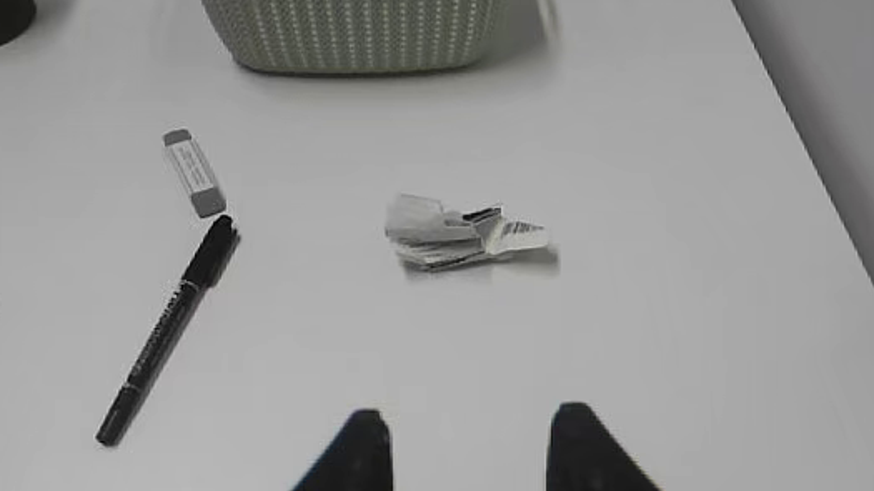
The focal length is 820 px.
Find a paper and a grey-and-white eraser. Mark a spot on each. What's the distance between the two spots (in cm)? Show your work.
Paper: pixel (433, 237), depth ≈ 41.5 cm
Grey-and-white eraser: pixel (185, 153), depth ≈ 44.9 cm
Gap in the image plane ≈ 14.6 cm
Depth gap = 44.9 - 41.5 = 3.4 cm
Total distance = √(gap in the image plane² + depth gap²) = √(14.6² + 3.4²) = 15.0 cm
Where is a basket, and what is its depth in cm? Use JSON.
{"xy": [297, 0], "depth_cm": 45.8}
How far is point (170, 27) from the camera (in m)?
0.53
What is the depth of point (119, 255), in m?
0.41
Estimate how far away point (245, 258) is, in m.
0.42
